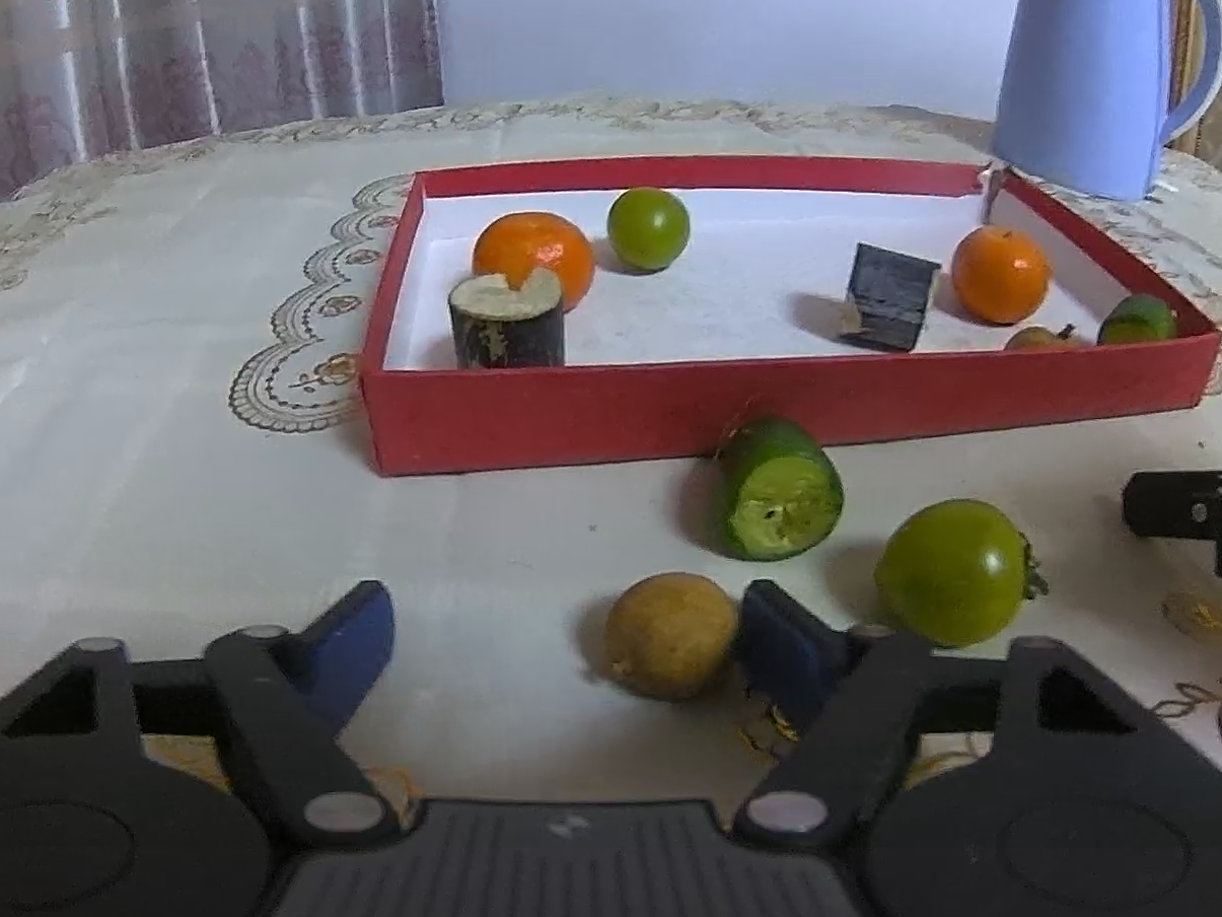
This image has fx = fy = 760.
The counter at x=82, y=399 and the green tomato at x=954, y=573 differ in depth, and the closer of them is the green tomato.
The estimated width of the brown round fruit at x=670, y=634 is 2.5 centimeters.
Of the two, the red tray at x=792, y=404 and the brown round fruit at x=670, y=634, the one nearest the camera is the brown round fruit.
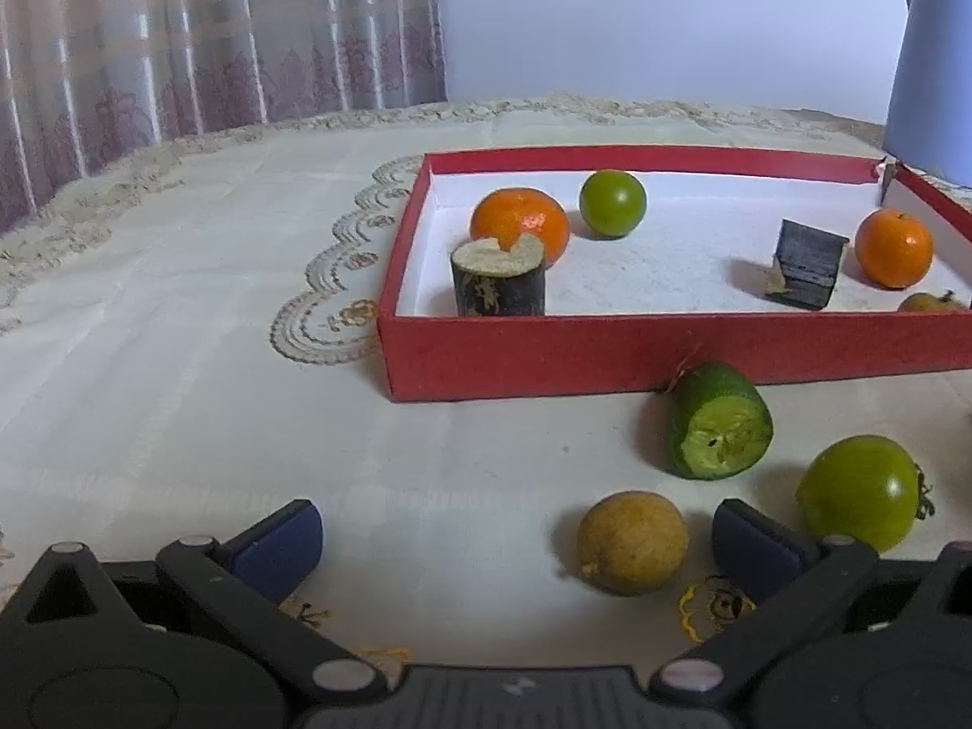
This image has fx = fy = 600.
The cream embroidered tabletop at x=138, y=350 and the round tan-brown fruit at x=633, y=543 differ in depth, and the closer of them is the round tan-brown fruit.
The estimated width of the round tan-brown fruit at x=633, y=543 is 2.6 centimeters.
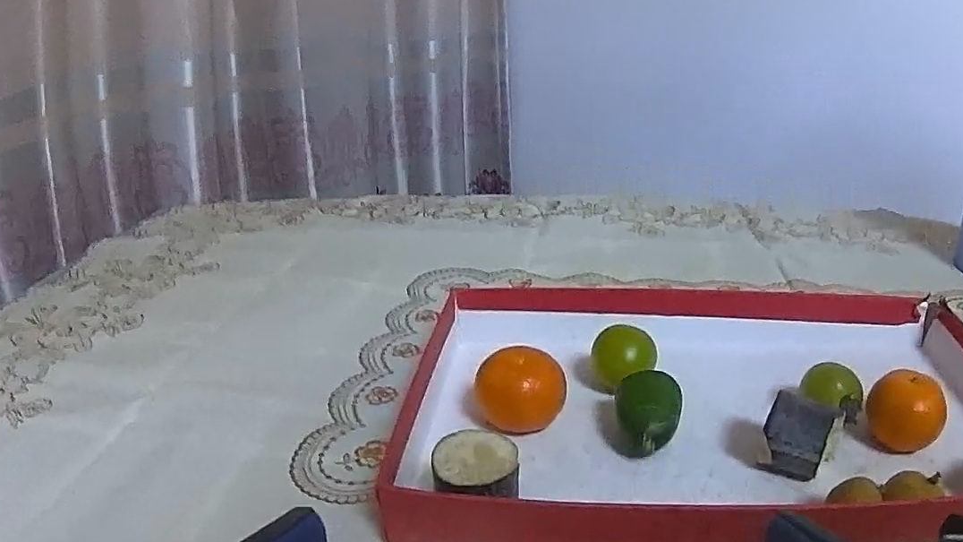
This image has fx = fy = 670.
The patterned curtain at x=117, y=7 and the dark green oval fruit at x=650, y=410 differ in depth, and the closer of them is the dark green oval fruit.
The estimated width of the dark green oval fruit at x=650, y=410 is 3.0 centimeters.
